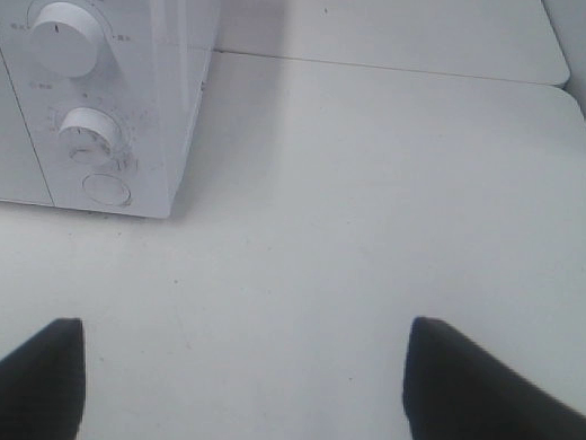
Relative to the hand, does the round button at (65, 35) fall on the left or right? left
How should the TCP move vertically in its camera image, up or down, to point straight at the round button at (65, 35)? up
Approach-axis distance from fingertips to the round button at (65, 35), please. around 22cm
